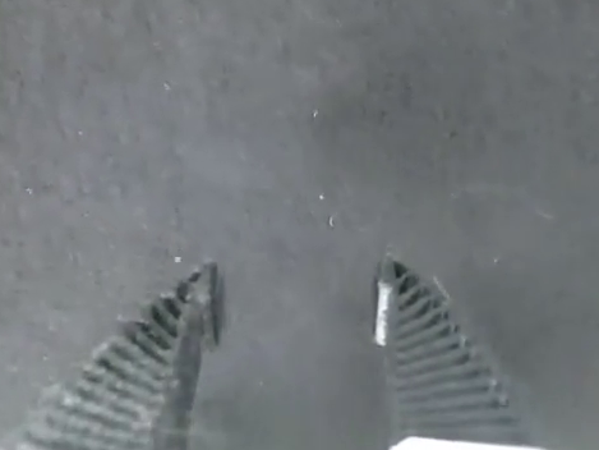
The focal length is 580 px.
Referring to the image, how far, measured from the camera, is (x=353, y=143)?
169mm

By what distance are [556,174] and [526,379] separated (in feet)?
0.217

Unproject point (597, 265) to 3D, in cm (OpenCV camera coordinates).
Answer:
(9.1, 1.2, 18.5)

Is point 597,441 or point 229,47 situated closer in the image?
point 229,47

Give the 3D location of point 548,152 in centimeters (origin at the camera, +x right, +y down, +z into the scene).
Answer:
(7.3, -2.1, 17.5)

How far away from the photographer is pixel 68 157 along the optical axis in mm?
162

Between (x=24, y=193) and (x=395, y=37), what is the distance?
4.52 inches

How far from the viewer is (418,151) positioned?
17.2cm

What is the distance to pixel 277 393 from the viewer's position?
18.6cm

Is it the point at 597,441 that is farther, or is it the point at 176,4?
the point at 597,441

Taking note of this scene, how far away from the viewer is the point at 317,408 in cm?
18.9

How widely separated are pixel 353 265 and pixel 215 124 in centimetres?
5.9

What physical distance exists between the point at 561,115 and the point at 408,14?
54 mm

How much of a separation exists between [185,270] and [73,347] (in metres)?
0.042

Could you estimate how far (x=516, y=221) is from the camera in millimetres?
179

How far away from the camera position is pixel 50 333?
0.174 m

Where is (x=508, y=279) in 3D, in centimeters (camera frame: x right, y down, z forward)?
(6.4, 1.7, 18.4)

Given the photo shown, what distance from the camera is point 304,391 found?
0.187m

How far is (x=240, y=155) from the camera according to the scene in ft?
0.547

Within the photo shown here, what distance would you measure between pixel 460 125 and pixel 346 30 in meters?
0.043
